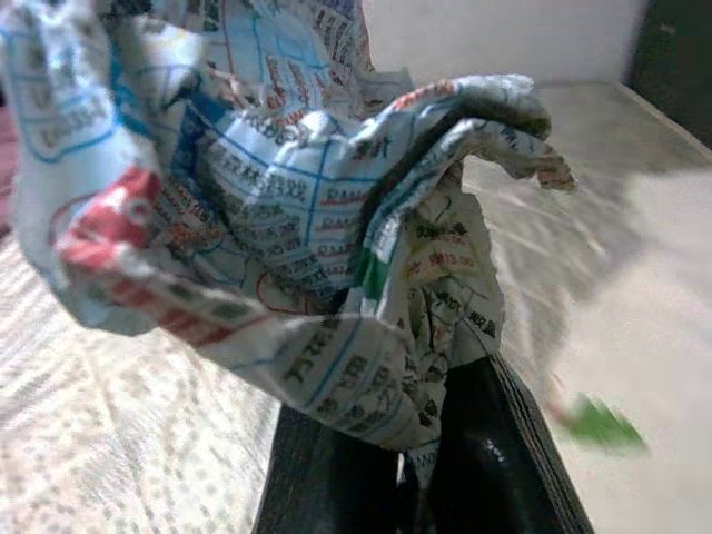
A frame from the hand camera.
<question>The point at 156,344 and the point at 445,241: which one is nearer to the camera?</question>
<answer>The point at 445,241</answer>
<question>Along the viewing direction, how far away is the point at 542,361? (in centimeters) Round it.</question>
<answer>About 47 cm</answer>
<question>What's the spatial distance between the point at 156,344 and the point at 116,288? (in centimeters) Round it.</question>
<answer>About 54 cm</answer>
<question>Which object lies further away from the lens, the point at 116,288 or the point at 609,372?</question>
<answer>The point at 609,372</answer>
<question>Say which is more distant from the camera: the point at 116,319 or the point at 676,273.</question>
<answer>The point at 676,273</answer>
